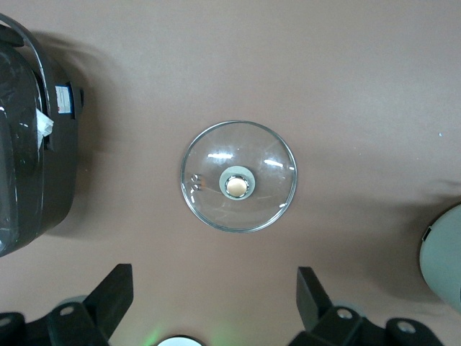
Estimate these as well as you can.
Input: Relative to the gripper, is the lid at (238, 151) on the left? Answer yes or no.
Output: No.
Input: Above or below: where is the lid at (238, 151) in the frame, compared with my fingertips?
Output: Above.
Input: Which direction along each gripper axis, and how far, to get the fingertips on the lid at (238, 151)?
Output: Right 2.0 centimeters, up 7.6 centimeters, forward 41.8 centimeters.
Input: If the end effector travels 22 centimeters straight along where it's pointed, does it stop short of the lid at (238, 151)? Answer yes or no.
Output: Yes.
